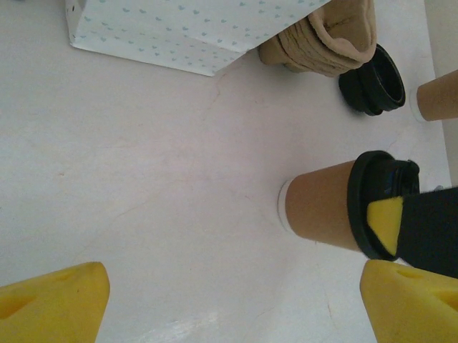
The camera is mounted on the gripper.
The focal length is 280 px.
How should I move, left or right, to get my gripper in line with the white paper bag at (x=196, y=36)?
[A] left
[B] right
A
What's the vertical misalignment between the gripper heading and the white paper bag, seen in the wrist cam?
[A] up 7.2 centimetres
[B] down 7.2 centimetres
A
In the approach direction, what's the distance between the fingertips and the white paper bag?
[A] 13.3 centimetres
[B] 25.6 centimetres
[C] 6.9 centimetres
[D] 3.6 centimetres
A
